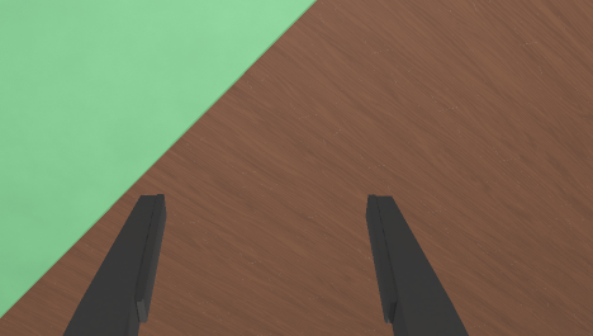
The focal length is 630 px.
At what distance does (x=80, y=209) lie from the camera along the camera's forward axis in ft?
1.65

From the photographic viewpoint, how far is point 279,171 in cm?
155.0

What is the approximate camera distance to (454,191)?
5.286ft

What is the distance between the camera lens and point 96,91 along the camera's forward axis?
17.01 inches

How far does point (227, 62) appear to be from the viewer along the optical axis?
0.42m

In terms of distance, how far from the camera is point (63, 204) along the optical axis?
0.50 meters

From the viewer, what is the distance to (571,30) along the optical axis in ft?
4.37

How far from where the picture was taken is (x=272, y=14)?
0.40 metres
